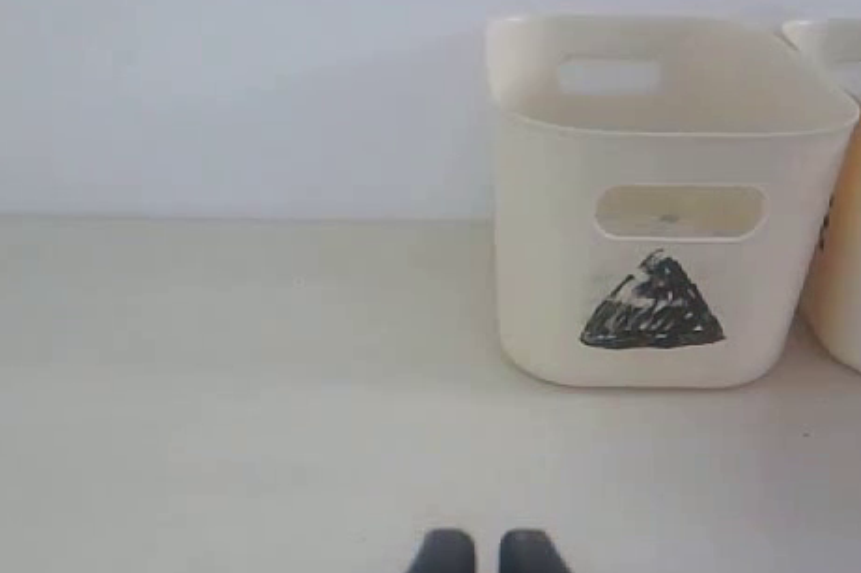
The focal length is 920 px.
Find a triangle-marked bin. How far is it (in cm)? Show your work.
Position in the image: (673, 144)
Endpoints: (495, 201), (826, 201)
Span in pixels = 826 − 495 = 331 px
Real span ≈ 15.3 cm
Depth = focal length × real span ÷ span in pixels = 920 × 15.3 ÷ 331 = 42.5 cm
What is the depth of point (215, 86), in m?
0.60
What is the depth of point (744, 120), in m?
0.57
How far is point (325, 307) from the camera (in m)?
0.55
